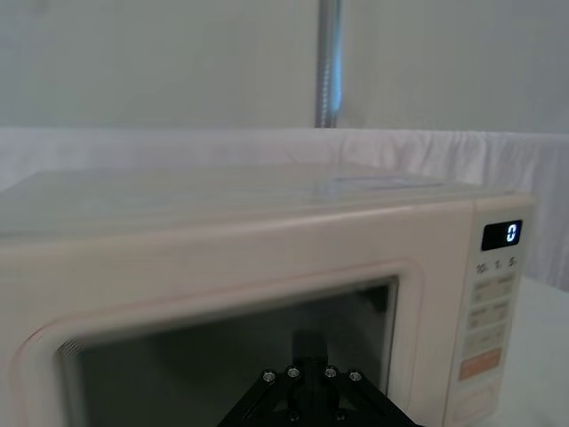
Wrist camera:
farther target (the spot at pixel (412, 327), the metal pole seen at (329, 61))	metal pole seen at (329, 61)
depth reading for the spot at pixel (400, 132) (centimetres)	66.3
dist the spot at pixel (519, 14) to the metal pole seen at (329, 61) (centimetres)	61.6
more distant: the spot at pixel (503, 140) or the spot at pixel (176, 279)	spot at pixel (503, 140)
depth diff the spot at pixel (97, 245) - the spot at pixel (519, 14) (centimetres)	-81.7
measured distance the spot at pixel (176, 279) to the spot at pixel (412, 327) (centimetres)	19.8
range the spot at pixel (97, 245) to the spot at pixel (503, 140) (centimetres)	84.5
